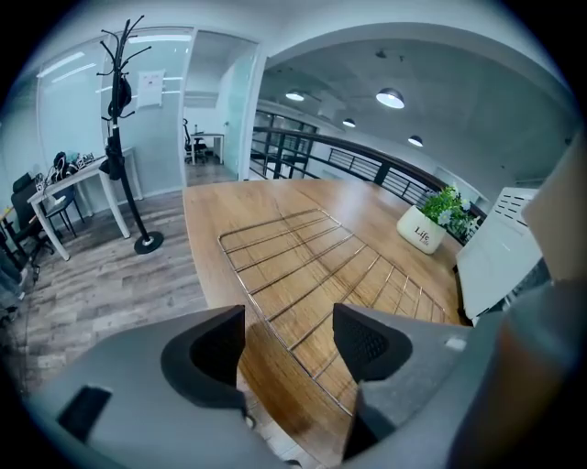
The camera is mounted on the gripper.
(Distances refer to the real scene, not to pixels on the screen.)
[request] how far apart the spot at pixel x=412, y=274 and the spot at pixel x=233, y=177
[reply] approx. 120.6 inches
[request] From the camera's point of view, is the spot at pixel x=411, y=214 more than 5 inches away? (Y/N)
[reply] Y
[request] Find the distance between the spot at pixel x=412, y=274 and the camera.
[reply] approx. 8.1 inches
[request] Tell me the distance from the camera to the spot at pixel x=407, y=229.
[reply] approx. 11.6 inches
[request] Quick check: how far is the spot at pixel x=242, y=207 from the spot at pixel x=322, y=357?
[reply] approx. 9.9 inches
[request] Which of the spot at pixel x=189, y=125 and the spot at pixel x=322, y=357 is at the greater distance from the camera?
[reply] the spot at pixel x=189, y=125
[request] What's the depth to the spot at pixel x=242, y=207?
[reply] approx. 9.8 inches
